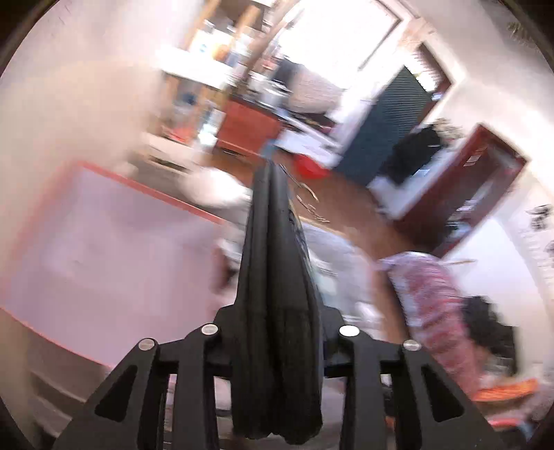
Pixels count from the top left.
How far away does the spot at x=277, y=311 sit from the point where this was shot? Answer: Roughly 0.08 metres.
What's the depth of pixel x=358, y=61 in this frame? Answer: The camera is 1.77 metres from pixel x=358, y=61.
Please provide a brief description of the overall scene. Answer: A black gripper holds a long, dark object in the foreground of a cluttered indoor room. The background is tilted and blurred, with a large pale panel with a reddish edge on the left and assorted items around a brown floor. Bright light enters near the top of the view.
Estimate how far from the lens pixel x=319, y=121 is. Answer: 2.22 metres.
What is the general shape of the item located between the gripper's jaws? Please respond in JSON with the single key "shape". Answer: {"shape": "elongated"}
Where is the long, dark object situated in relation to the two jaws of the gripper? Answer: The long, dark object is between the two jaws of the gripper.
